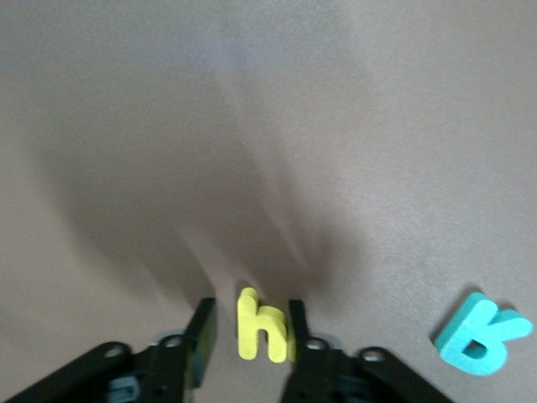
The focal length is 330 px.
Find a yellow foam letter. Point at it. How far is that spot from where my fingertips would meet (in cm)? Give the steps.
Where the fingertips would meet: pixel (250, 328), depth ≈ 16.4 cm
Yellow foam letter: pixel (254, 318), depth ≈ 15.0 cm
Forward = object depth - fingertip depth = 15.0 - 16.4 = -1.4 cm
Right of the fingertips ≈ 0.3 cm
Down from the fingertips ≈ -1.0 cm
Distance = sqrt(forward^2 + right^2 + down^2) = sqrt((-1.4)^2 + 0.3^2 + (-1.0)^2) = 1.7 cm
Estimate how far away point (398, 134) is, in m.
0.13
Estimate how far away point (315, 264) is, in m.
0.15
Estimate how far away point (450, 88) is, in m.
0.13
